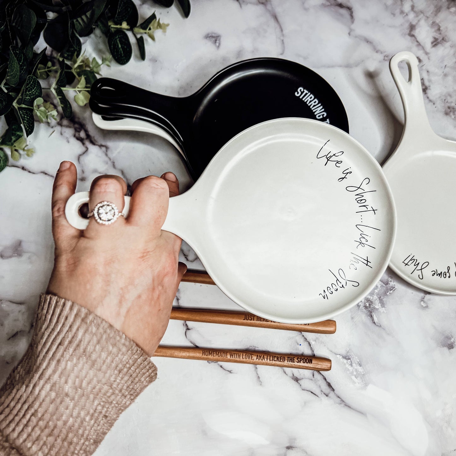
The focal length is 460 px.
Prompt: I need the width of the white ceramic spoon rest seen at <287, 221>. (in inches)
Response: ~5.4 in

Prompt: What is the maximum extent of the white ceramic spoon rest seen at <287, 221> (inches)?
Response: ~8.6 in

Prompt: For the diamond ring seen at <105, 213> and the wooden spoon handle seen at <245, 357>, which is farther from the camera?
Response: the wooden spoon handle

